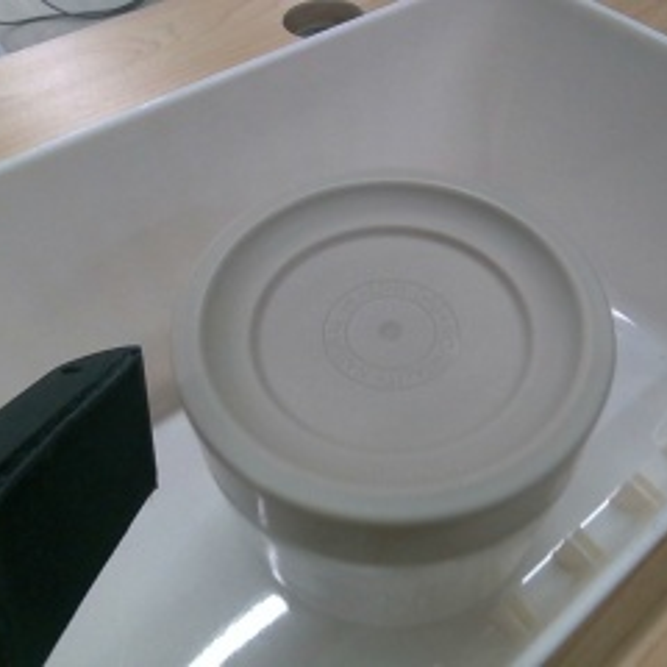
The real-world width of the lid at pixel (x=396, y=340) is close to 74 mm.
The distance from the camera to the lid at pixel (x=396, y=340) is 111 mm.
